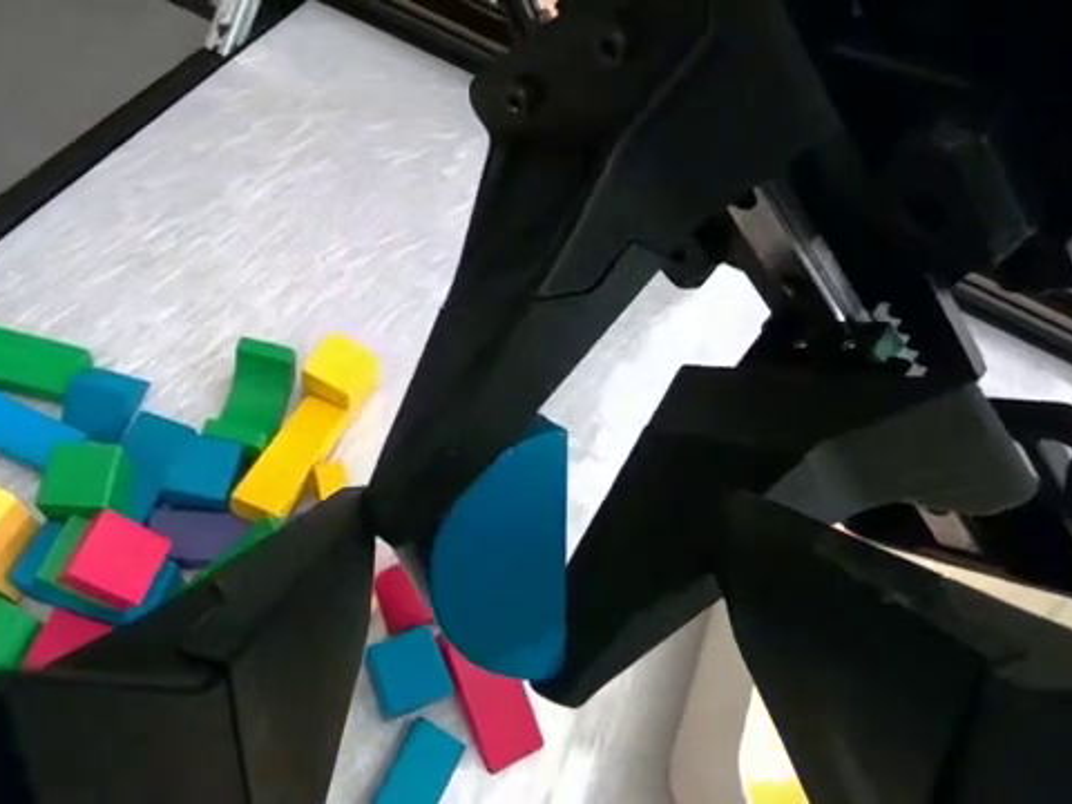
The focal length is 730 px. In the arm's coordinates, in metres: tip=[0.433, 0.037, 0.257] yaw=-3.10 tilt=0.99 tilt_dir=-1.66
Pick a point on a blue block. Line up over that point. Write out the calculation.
Blue block: pixel (503, 548)
Where the gripper would land: (539, 525)
Gap right in the picture ~ -0.007 m
Gap up in the picture ~ -0.009 m
Picture right, in the arm's axes = (cos(yaw), sin(yaw)) = (cos(-3.10), sin(-3.10)) = (-0.999, -0.042)
Picture up, in the arm's axes = (-sin(yaw), cos(yaw)) = (0.042, -0.999)
Move = gap right * picture right + gap up * picture up = -0.007 * (-0.999, -0.042) + (-0.009) * (0.042, -0.999) = (0.007, 0.009) m
Target = tip + move = (0.433, 0.037) + (0.007, 0.009) = (0.440, 0.046) m
Length of the move = sqrt(0.007**2 + 0.009**2) = 0.011 m
Lined up to begin with (within 0.02 m)? 0.011 < 0.02, so yes
